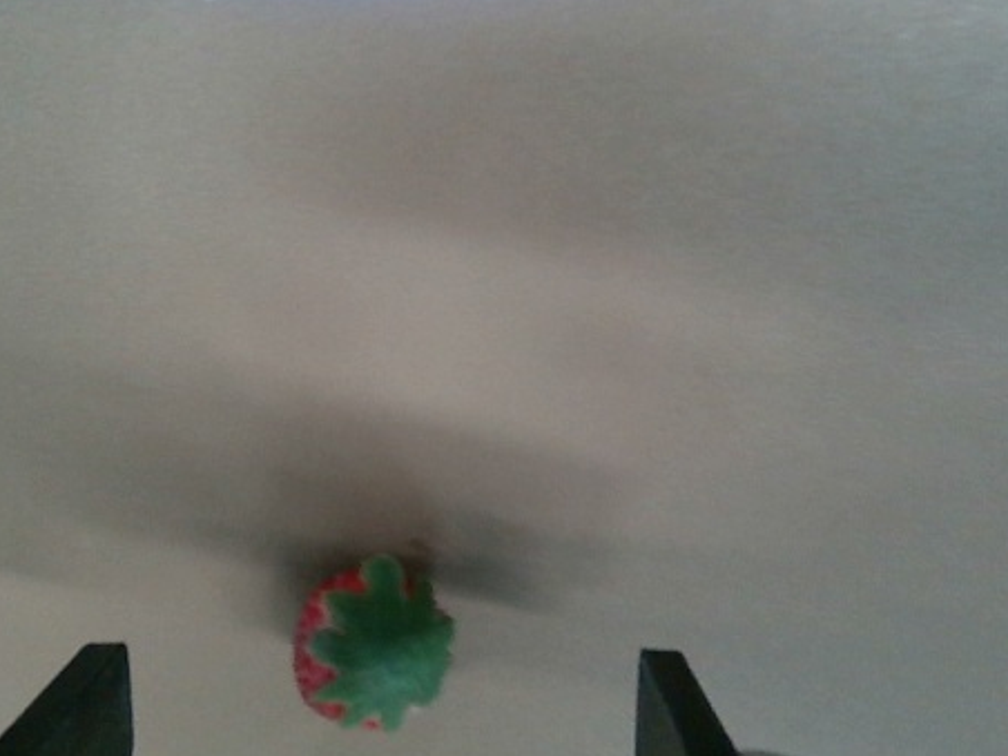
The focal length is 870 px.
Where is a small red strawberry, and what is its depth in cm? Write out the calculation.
Pixel: (371, 634)
Edges: (364, 725), (382, 557)
Apparent span = √((382 − 364)² + (725 − 557)²) = 169 px
Real span ≈ 3.1 cm
Depth = focal length × real span / apparent span = 870 × 3.1 / 169 = 16.0 cm
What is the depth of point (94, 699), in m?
0.14
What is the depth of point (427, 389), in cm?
16.4
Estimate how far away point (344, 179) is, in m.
0.15
